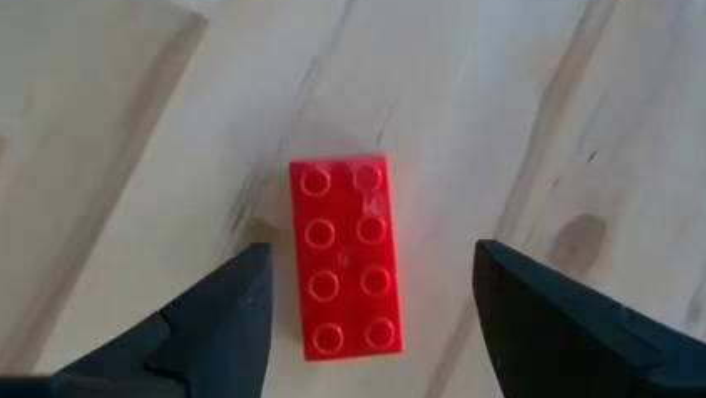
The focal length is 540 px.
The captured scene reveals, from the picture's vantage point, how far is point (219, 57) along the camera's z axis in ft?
0.64

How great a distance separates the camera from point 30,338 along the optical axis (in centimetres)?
18.5

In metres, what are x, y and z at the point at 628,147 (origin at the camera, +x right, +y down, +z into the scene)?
(0.103, -0.019, 0.208)

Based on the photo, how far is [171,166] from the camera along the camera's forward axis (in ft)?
0.63

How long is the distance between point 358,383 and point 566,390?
0.13m

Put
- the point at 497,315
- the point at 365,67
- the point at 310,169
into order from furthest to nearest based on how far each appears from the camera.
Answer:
the point at 365,67, the point at 310,169, the point at 497,315

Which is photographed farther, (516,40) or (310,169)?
(516,40)

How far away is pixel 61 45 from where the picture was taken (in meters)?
0.19

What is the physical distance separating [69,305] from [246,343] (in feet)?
0.44

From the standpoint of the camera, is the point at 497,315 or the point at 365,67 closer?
the point at 497,315

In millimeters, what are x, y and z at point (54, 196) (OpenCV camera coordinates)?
(-106, -1, 187)

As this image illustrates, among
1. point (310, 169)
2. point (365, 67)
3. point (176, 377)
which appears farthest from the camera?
point (365, 67)

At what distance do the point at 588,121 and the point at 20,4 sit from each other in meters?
0.21

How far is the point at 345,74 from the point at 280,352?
0.10m

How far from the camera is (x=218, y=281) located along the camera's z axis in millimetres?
86

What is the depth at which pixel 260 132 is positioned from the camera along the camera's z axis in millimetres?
195

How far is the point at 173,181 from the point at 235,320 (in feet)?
0.42

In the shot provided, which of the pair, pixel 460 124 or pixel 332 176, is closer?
pixel 332 176

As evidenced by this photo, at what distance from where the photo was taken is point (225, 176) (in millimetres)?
194

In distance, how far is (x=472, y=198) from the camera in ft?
0.66

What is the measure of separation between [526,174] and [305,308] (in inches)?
3.74

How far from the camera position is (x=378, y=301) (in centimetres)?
17.8

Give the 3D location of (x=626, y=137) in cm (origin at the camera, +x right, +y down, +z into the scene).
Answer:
(10.3, -2.3, 20.8)
